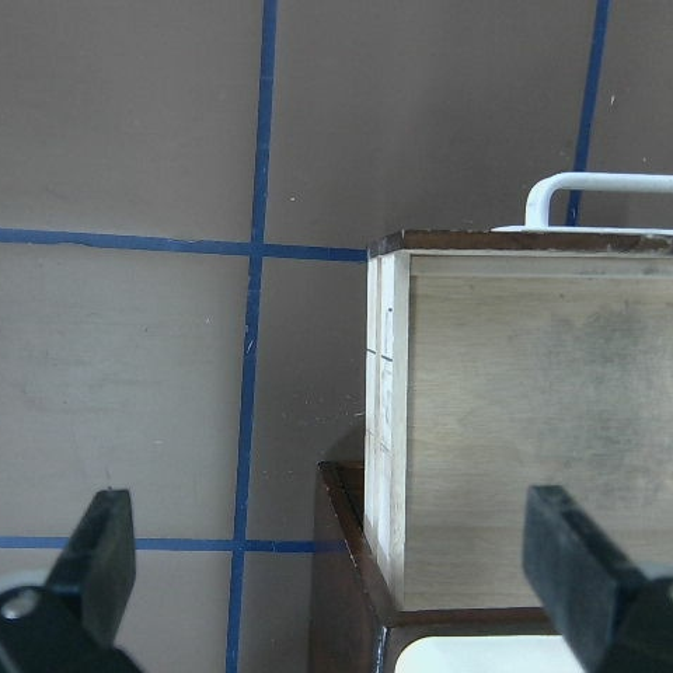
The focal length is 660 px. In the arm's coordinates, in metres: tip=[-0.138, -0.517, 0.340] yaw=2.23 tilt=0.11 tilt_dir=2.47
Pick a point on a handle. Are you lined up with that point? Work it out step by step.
Handle: pixel (565, 181)
Spot straight below the gripper: (260, 306)
Error right in the image ≈ 0.160 m
Error up in the image ≈ 0.082 m
Image right, in the arm's axes = (cos(yaw), sin(yaw)) = (cos(2.23), sin(2.23)) = (-0.612, 0.790)
Image up, in the arm's axes = (-sin(yaw), cos(yaw)) = (-0.790, -0.612)
Move = error right × image right + error up × image up = 0.160 × (-0.612, 0.790) + 0.082 × (-0.790, -0.612) = (-0.163, 0.076) m
New position = tip + move = (-0.138, -0.517) + (-0.163, 0.076) = (-0.301, -0.441) m
Distance to move = √((-0.163)² + 0.076²) = 0.180 m
Lined up (within 0.02 m)? 0.180 ≥ 0.02, so no
